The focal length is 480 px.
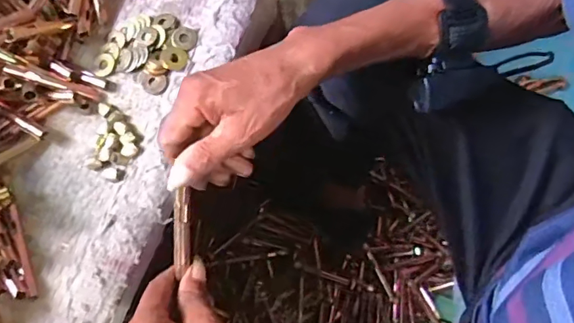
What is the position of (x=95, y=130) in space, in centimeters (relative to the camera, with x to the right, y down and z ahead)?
(-18.4, -2.9, 44.5)

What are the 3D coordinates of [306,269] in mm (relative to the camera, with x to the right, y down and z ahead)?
(30, 176, 807)

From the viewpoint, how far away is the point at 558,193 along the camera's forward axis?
0.47m

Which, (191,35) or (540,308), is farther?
(191,35)

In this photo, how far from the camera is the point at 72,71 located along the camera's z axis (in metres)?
0.44

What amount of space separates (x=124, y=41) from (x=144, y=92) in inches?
2.47

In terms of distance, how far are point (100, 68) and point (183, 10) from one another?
0.10 m

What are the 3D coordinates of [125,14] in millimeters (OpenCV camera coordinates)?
(-172, -156, 484)

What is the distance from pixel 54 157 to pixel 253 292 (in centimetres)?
44.7

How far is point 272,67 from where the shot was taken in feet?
1.12

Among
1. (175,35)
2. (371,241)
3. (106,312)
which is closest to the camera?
(106,312)

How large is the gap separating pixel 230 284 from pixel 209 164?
0.50 m

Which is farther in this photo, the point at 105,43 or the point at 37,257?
the point at 105,43

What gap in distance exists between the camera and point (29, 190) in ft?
1.41

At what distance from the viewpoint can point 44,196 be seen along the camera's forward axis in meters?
0.43

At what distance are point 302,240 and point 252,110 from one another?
1.771 feet

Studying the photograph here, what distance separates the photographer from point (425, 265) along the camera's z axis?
0.88m

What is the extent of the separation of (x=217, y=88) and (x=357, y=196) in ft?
2.02

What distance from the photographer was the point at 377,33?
35.7 centimetres

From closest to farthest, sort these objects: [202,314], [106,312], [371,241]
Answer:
[202,314] → [106,312] → [371,241]

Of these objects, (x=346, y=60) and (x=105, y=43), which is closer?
(x=346, y=60)

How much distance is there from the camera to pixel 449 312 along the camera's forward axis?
0.86 m

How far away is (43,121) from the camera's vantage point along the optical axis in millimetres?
447
